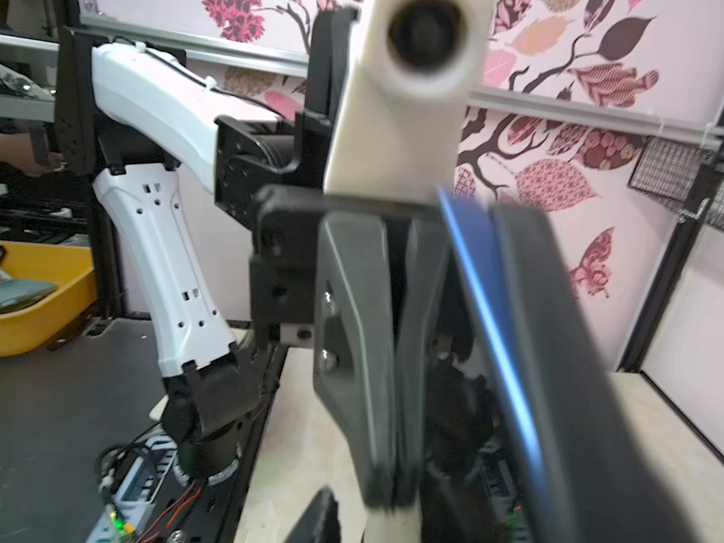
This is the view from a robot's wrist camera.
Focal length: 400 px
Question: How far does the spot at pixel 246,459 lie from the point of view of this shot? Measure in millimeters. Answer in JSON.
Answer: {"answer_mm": 521}

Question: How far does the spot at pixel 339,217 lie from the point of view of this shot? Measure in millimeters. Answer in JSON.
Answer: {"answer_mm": 136}

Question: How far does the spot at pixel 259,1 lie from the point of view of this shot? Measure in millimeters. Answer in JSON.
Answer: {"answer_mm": 606}

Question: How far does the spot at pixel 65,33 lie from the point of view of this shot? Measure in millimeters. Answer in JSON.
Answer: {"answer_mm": 375}

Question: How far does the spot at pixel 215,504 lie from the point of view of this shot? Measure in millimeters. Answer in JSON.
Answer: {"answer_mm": 459}

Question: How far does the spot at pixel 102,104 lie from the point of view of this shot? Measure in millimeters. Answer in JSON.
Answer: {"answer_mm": 387}

